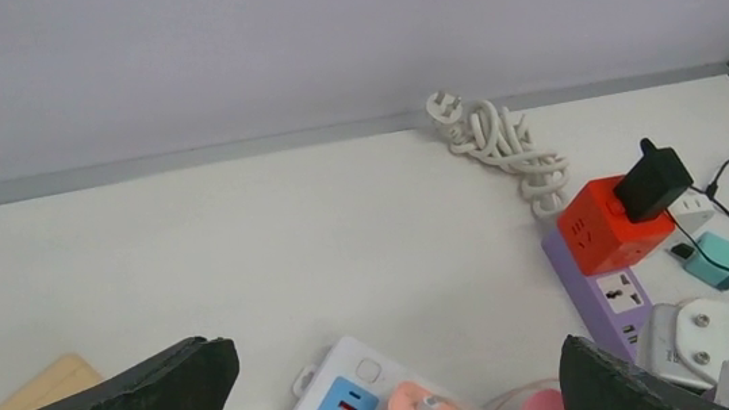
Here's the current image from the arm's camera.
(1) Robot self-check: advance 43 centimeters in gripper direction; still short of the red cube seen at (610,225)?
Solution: no
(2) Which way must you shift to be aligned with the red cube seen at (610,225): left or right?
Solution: right
